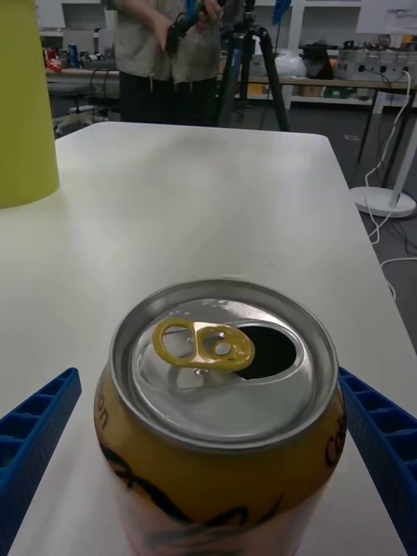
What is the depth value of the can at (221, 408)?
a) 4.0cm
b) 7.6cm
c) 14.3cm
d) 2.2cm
b
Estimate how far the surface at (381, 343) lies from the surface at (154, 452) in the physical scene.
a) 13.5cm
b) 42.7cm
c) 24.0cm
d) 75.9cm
c
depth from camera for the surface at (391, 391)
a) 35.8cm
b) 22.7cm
b
